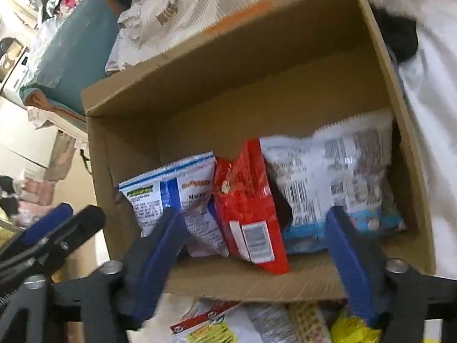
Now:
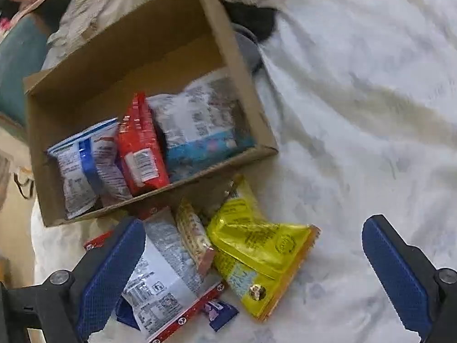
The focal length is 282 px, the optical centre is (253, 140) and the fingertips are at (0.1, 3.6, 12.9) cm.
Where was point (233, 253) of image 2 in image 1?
out of view
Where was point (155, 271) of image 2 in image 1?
out of view
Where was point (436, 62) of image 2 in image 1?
out of view
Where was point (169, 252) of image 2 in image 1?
out of view
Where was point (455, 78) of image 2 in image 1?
out of view
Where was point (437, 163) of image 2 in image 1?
out of view
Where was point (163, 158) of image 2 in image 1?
[283, 235]
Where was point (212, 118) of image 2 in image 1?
[355, 191]
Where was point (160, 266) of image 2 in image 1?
out of view
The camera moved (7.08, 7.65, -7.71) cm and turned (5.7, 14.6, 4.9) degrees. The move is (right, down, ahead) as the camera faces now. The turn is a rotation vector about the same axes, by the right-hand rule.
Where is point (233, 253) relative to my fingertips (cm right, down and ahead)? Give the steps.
Match in image 1: out of view, so can't triangulate
Depth ≈ 21.8 cm
Right of the camera ≈ -1.6 cm
Down from the camera ≈ 9.3 cm
From the fingertips = (right, down, depth) - fingertips = (-1.6, 9.3, 21.8) - (0.1, 3.6, 12.9) = (-1.7, 5.7, 8.9) cm
Between the fingers? no
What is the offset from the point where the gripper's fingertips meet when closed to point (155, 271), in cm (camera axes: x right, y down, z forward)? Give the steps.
Match in image 1: out of view, so can't triangulate
Depth ≈ 21.9 cm
Right of the camera ≈ -8.7 cm
Down from the camera ≈ 11.7 cm
From the fingertips = (right, down, depth) - fingertips = (-8.7, 11.7, 21.9) - (0.1, 3.6, 12.9) = (-8.8, 8.1, 9.0) cm
Between the fingers? no
